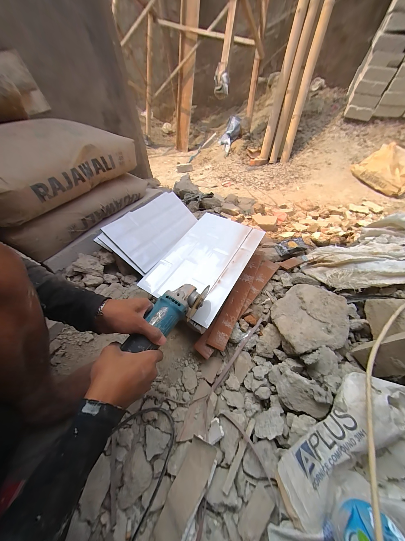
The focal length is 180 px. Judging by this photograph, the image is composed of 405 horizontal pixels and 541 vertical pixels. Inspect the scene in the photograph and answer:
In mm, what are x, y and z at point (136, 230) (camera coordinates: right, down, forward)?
(-240, -145, 634)

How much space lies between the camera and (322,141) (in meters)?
1.555

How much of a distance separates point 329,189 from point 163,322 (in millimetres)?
1483

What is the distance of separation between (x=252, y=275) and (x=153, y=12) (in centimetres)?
249.1

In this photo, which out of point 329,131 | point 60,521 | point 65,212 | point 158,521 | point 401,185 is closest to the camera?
point 60,521

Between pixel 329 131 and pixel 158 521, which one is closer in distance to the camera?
pixel 158 521

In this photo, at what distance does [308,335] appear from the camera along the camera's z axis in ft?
1.291

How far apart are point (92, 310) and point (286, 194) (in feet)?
4.573

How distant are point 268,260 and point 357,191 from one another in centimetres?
107.7

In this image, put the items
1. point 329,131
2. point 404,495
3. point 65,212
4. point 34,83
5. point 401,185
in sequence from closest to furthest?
1. point 404,495
2. point 65,212
3. point 34,83
4. point 401,185
5. point 329,131

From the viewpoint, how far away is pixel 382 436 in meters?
0.260

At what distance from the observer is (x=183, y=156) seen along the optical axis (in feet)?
7.724

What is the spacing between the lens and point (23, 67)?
2.046 feet

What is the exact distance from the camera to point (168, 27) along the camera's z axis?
1.580 metres

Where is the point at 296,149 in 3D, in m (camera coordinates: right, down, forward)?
(0.918, -1.177, 1.713)

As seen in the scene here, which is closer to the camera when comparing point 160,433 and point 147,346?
point 147,346

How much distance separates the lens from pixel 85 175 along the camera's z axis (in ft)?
1.850

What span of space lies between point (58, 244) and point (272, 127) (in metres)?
2.078

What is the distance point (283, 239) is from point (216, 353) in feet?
1.856

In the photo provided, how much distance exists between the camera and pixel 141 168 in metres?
1.160

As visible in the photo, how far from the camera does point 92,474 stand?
1.203ft

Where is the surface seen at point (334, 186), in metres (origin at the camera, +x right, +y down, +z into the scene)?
(0.936, -0.597, 1.247)

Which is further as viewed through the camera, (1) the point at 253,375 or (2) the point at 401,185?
(2) the point at 401,185
